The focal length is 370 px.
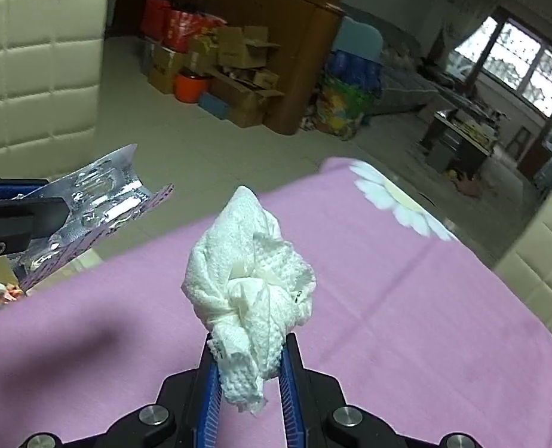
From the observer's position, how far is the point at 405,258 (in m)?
0.366

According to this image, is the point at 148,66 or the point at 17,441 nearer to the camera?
the point at 17,441

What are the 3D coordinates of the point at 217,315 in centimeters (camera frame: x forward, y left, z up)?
(10.7, 1.7, -2.7)

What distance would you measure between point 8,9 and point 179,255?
13.54 inches

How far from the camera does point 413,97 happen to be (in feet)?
11.875

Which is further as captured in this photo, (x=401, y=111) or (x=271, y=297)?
(x=401, y=111)

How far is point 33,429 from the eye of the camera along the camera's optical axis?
5.42 inches

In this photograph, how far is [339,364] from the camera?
0.241 meters

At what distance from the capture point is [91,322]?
20.0 cm

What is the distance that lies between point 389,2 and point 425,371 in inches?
184.72

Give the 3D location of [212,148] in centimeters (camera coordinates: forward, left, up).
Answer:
(187.5, 32.2, 39.6)

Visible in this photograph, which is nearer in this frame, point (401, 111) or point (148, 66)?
point (148, 66)

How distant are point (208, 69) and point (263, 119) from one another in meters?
0.466

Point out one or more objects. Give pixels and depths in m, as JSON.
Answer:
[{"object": "crumpled white paper tissue", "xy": [250, 271], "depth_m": 0.117}, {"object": "blister pack", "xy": [109, 199], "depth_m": 0.152}]

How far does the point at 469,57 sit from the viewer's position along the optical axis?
4.624m

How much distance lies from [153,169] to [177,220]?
0.343 meters

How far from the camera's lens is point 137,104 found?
199.8 centimetres

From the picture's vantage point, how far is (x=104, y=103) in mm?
1907
